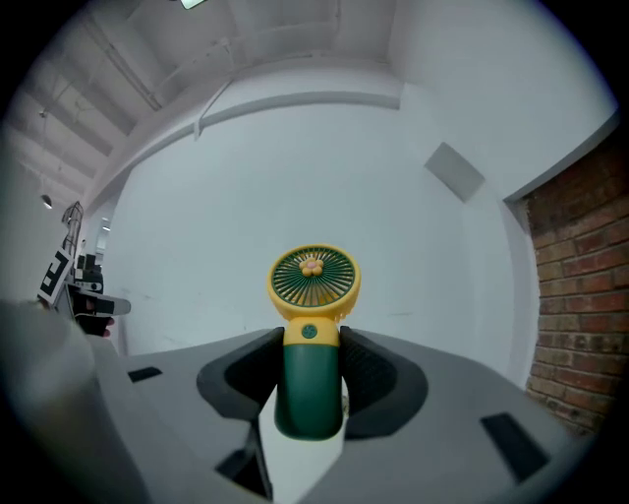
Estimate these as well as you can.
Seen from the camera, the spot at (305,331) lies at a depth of 94 mm.
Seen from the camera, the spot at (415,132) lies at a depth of 517 mm.
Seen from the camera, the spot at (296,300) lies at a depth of 105 mm.
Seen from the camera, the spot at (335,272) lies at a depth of 114 mm.
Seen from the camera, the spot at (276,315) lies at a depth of 400 mm.
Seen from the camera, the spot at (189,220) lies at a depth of 496 mm.
